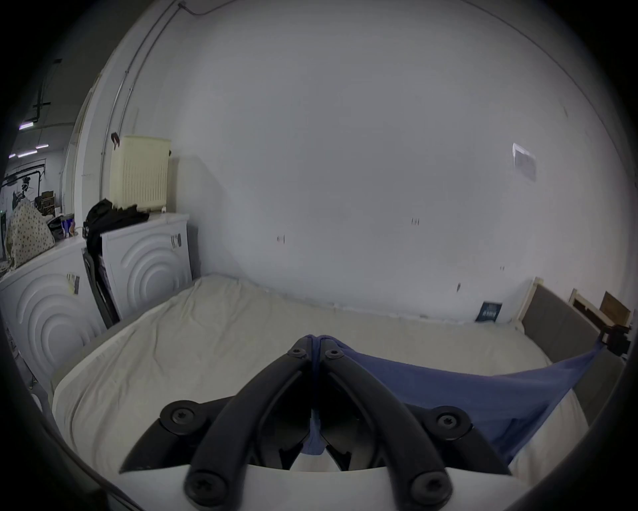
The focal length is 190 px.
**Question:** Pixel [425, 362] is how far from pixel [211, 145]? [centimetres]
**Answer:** Just about 152.5 cm.

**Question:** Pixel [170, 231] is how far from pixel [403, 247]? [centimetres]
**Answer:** Just about 122.0 cm.

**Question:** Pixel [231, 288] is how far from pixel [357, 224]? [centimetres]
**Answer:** Just about 69.1 cm.

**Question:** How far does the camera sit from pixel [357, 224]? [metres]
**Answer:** That's 0.858 m.

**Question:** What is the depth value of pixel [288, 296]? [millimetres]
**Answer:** Looks like 908 mm.

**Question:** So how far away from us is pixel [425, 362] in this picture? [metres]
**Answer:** Approximately 0.546 m.

